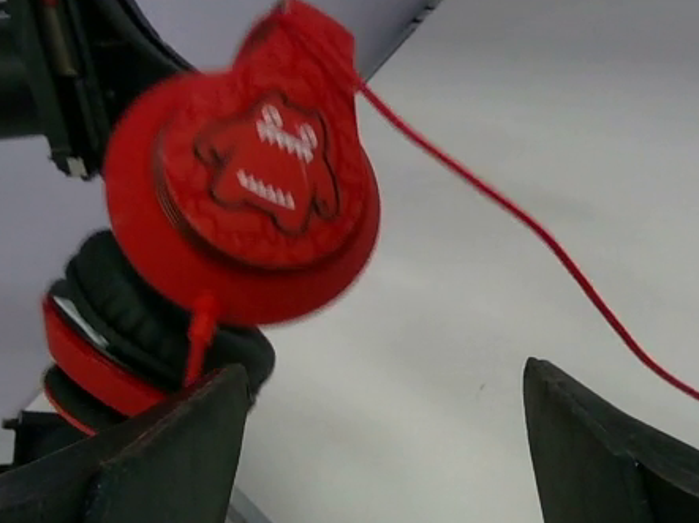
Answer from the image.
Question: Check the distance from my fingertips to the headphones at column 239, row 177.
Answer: ~6.8 cm.

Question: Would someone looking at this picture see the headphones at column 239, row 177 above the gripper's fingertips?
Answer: Yes.

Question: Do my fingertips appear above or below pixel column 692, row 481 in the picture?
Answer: Above.

